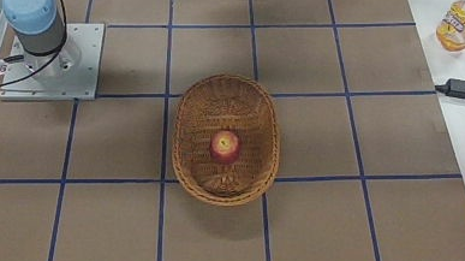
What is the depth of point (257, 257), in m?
0.972
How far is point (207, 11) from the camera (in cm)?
133.3
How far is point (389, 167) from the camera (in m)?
1.077
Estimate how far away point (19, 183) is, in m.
1.061
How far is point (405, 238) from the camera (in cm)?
99.1
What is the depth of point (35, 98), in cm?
117.7
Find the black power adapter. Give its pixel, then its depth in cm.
(458, 88), 125.5 cm
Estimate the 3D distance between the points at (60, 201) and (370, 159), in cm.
75.2
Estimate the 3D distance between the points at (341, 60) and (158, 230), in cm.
67.6
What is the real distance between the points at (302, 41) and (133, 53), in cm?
48.1
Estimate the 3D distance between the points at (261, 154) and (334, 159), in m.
0.183
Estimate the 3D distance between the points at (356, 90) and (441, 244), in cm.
42.4
